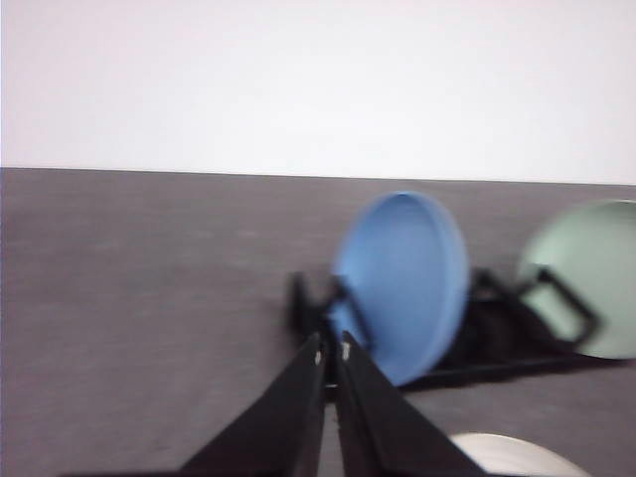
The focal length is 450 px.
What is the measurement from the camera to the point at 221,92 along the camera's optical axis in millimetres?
755

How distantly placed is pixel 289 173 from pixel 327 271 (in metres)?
0.29

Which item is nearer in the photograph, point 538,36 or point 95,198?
point 95,198

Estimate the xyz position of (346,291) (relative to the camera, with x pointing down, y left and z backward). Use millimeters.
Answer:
(59, -17, -494)

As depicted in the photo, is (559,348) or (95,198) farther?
(95,198)

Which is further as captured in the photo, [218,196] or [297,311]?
[218,196]

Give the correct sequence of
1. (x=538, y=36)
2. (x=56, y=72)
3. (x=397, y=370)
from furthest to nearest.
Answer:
(x=538, y=36) → (x=56, y=72) → (x=397, y=370)

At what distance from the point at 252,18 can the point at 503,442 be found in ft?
2.18

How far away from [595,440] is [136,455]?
0.45m

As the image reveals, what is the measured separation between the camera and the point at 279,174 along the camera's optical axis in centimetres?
85.5

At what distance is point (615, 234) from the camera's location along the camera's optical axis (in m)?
0.57

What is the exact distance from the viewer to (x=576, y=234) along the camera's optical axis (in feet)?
1.98

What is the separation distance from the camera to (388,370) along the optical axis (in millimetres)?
451

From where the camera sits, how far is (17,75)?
2.222ft

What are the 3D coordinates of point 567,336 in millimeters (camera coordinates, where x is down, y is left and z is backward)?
(120, -288, -551)

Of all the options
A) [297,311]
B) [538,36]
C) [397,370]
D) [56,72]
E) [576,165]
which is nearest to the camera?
[397,370]

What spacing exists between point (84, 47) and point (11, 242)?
30.8 centimetres

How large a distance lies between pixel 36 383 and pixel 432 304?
38.6cm

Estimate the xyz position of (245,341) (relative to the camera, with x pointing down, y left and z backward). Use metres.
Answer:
(0.117, 0.096, -0.511)

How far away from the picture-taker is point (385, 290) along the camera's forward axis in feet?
1.64

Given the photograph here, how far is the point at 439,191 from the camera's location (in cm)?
89.4

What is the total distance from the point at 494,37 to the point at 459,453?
0.87 meters

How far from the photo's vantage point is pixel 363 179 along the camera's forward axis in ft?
2.91
